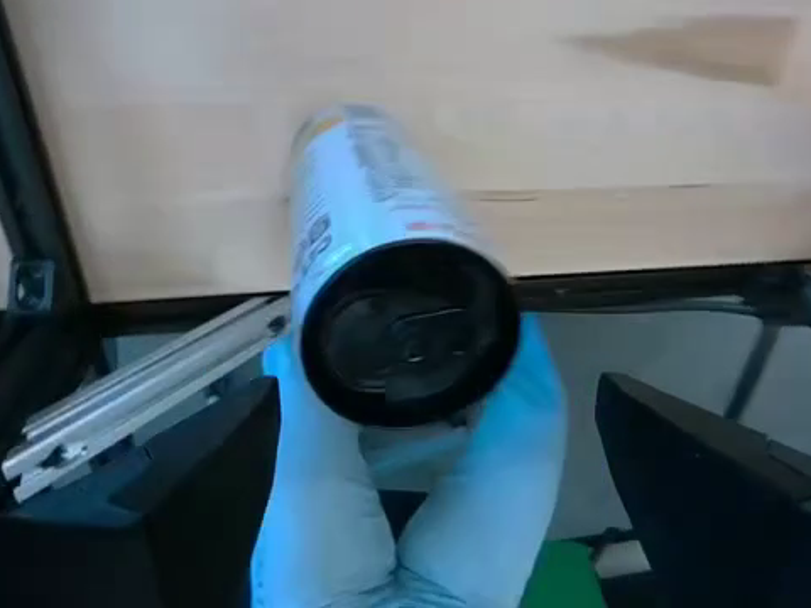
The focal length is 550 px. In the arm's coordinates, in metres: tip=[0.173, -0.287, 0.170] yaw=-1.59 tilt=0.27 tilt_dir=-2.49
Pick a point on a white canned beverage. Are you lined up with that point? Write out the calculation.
White canned beverage: at (406, 314)
Spot straight below the gripper: (406, 314)
Gap right in the image ≈ 0.000 m
Gap up in the image ≈ -0.001 m
Image right, in the arm's axes = (cos(yaw), sin(yaw)) = (cos(-1.59), sin(-1.59)) = (-0.019, -1.000)
Image up, in the arm's axes = (-sin(yaw), cos(yaw)) = (1.000, -0.019)
Move = gap right × image right + gap up × image up = 0.000 × (-0.019, -1.000) + (-0.001) × (1.000, -0.019) = (-0.001, 0.000) m
Target = tip + move = (0.173, -0.287) + (-0.001, 0.000) = (0.172, -0.287) m
Distance to move = √((-0.001)² + 0.000²) = 0.001 m
Lined up (within 0.02 m)? 0.001 < 0.02, so yes
